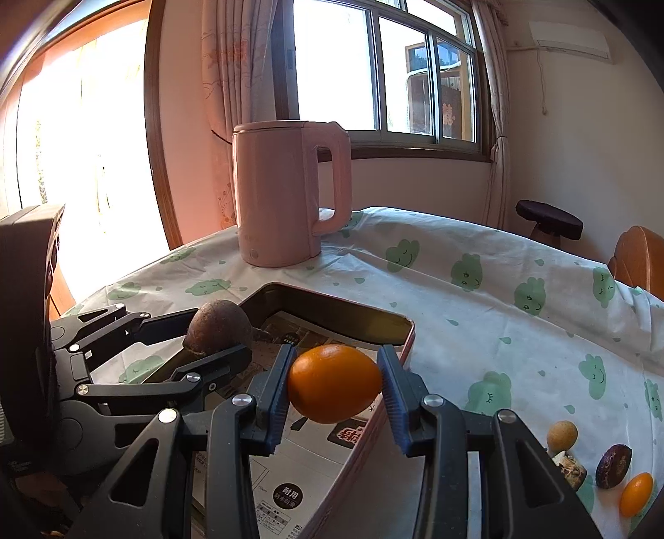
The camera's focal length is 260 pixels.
The point at <414, 316> and the point at <368, 252>: how much farther off is the second one? (in centimetres) 11.6 cm
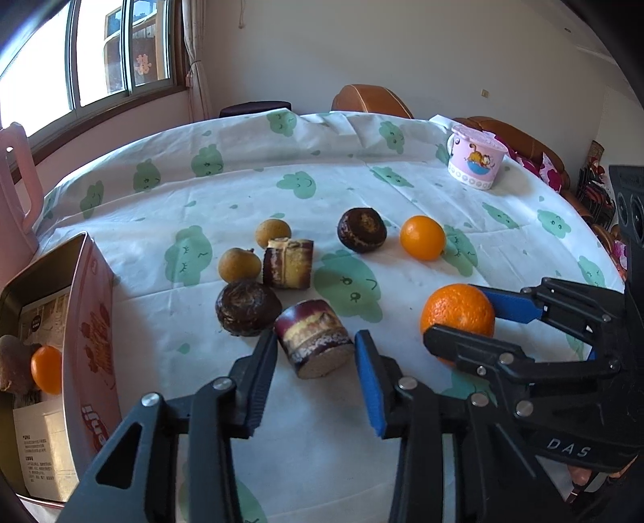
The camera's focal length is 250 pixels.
The point at <347, 479> and the point at <201, 269>: how much farther off is the second one? (in centimetres) 8.7 cm
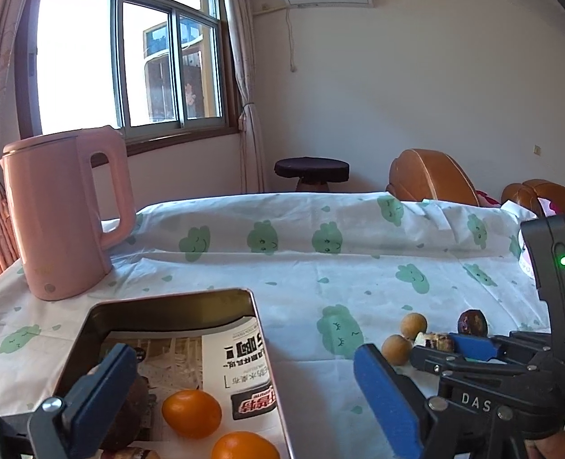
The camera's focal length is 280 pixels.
The point at <410, 397> and the point at <281, 284>: how much farther off is the second one? (in centimetres) 24.1 cm
